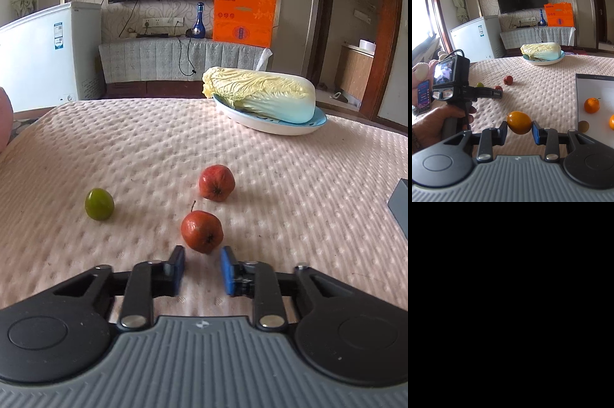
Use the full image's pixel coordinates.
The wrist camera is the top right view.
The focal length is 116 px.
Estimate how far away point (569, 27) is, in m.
1.35
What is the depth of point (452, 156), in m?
0.05
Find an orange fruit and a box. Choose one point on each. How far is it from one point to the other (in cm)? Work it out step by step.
Orange fruit: at (519, 122), depth ≈ 13.3 cm
Box: at (599, 84), depth ≈ 28.9 cm
Gap in the image plane ≈ 25.3 cm
Depth gap = 28.9 - 13.3 = 15.6 cm
Distance = √(gap in the image plane² + depth gap²) = √(25.3² + 15.6²) = 29.7 cm
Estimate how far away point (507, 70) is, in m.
0.50
